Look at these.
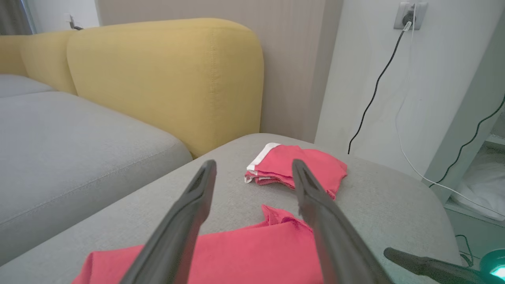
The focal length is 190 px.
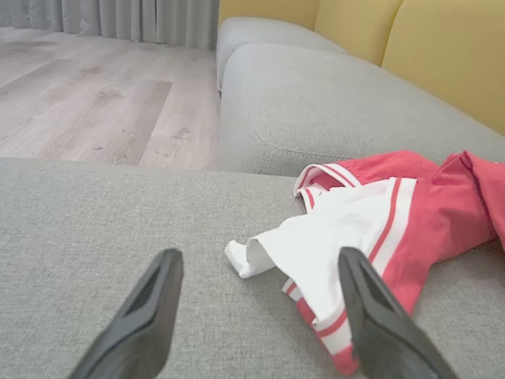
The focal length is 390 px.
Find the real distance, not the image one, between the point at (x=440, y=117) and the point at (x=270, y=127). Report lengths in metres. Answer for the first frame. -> ~0.570 m
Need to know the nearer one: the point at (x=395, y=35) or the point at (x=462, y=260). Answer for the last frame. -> The point at (x=462, y=260)
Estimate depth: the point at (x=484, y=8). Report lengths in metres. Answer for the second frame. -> ~1.017 m
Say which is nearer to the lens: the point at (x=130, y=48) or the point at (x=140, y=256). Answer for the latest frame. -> The point at (x=140, y=256)
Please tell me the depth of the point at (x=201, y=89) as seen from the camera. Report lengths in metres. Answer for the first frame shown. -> ~0.568 m
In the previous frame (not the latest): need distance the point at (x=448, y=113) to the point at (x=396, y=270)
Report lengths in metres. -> ~0.594 m
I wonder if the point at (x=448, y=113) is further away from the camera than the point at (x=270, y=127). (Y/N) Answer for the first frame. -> N
